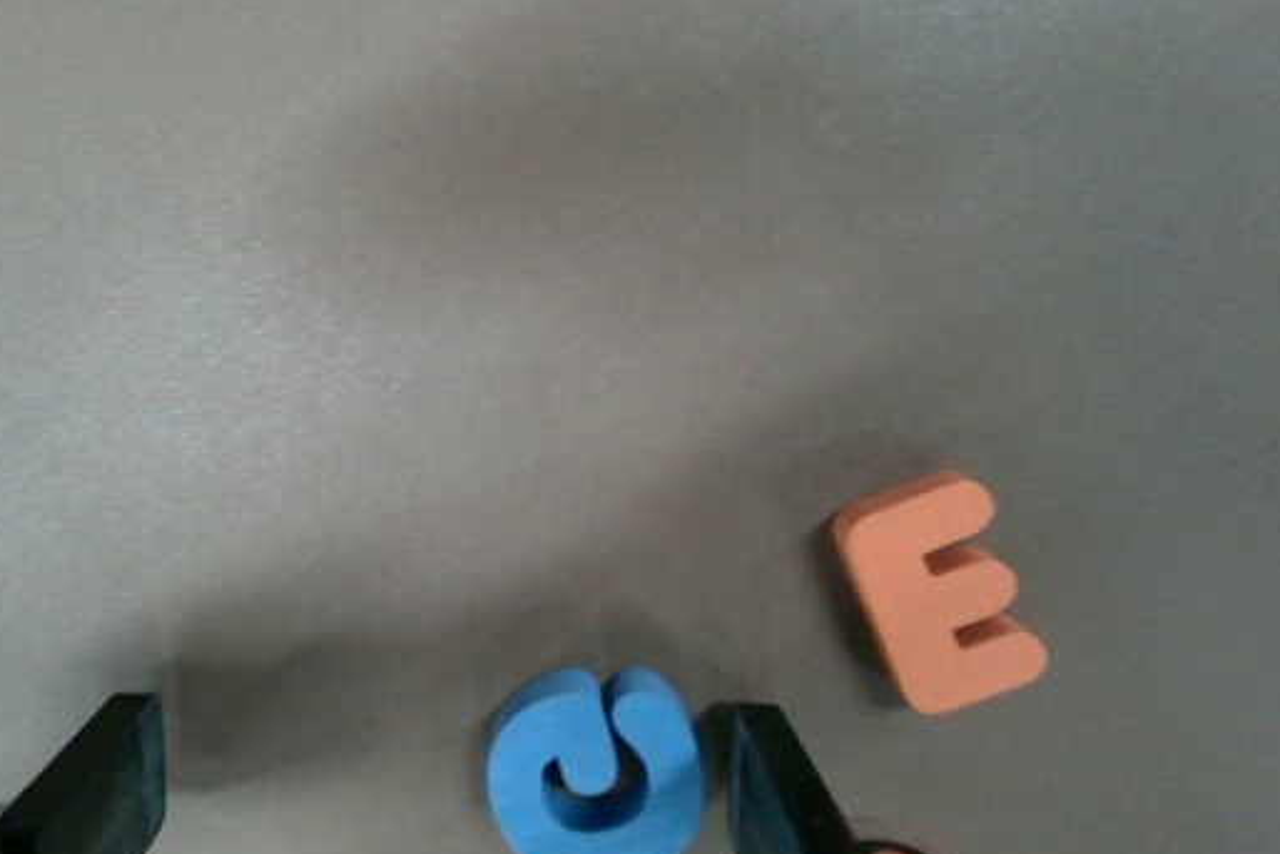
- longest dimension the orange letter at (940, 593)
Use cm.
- 3.3 centimetres
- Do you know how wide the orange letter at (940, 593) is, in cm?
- 2.1 centimetres
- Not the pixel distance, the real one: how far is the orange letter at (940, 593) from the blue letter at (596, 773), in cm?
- 5.6 centimetres
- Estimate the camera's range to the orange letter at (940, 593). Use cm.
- 13.5 centimetres
